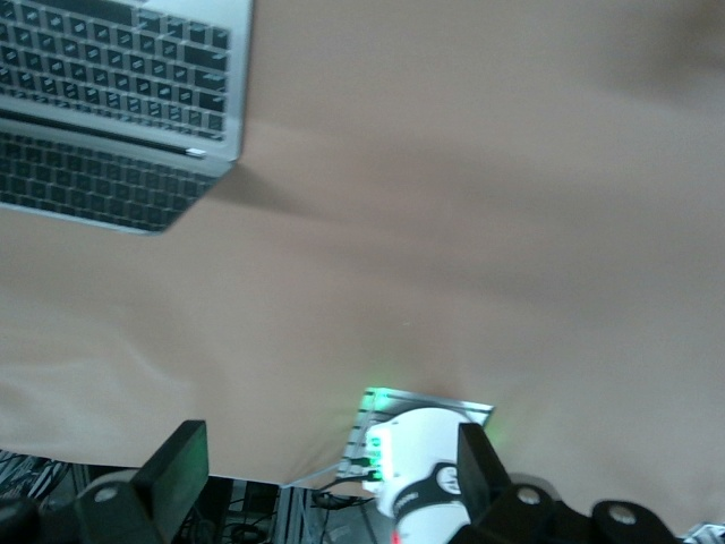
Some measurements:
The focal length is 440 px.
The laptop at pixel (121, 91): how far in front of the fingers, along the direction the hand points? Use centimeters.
Estimated 27.2 cm.
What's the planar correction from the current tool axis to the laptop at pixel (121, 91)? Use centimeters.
Move the gripper 21.6 cm left and 20.2 cm up.
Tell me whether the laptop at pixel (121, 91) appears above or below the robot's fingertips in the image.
The laptop at pixel (121, 91) appears above the robot's fingertips in the image.
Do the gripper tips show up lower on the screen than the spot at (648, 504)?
No.
